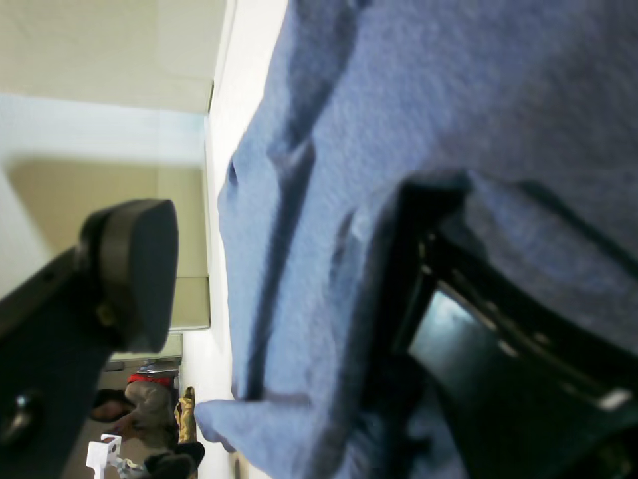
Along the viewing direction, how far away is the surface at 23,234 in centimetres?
57.0
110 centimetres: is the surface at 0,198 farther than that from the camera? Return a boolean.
false
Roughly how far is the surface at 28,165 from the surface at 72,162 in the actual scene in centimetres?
6.8
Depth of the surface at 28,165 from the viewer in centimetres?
59.3
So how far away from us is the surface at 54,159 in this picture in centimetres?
61.1
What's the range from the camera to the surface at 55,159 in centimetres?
61.3
